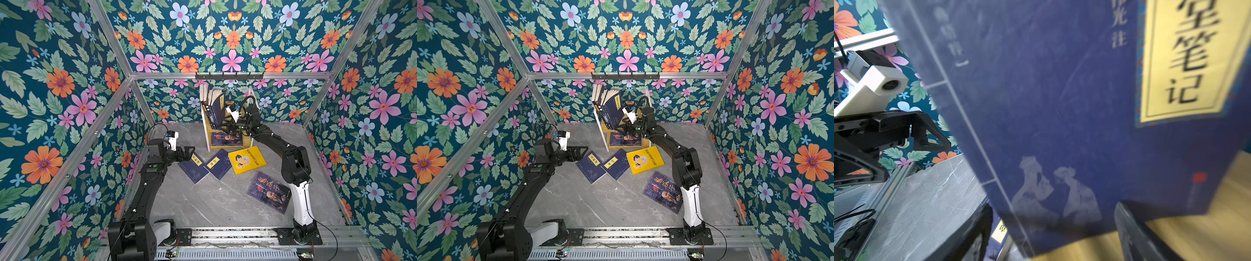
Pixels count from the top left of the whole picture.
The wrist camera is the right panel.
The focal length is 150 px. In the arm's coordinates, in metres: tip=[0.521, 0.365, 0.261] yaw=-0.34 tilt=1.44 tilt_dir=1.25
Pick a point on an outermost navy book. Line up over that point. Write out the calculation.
Outermost navy book: pixel (1059, 102)
Going straight down, the gripper lands at: (1050, 209)
Offset right in the image: about 0.016 m
Offset up in the image: about 0.009 m
Image right, in the arm's axes = (cos(yaw), sin(yaw)) = (cos(-0.34), sin(-0.34)) = (0.943, -0.333)
Image up, in the arm's axes = (-sin(yaw), cos(yaw)) = (0.333, 0.943)
Move = offset right * image right + offset up * image up = 0.016 * (0.943, -0.333) + 0.009 * (0.333, 0.943) = (0.018, 0.003) m
Target = tip + move = (0.521, 0.365) + (0.018, 0.003) = (0.539, 0.368) m
Distance to move = sqrt(0.018^2 + 0.003^2) = 0.018 m
Already lined up (within 0.02 m)? 0.018 < 0.02, so yes
